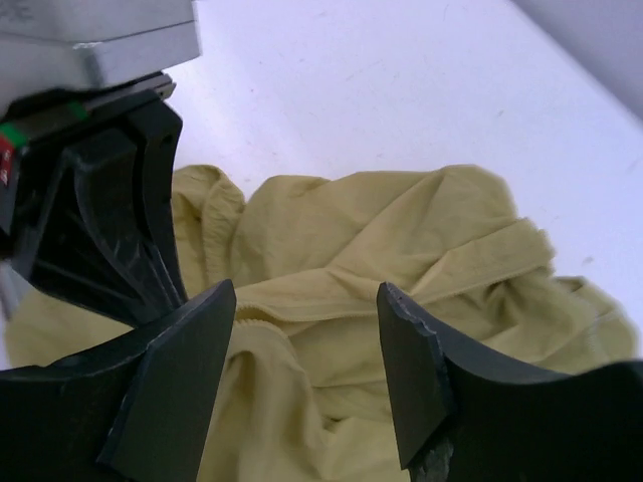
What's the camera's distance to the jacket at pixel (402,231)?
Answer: About 0.357 m.
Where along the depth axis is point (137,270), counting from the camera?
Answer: About 0.171 m.
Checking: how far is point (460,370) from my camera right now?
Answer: About 0.068 m.
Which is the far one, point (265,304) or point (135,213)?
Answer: Point (265,304).
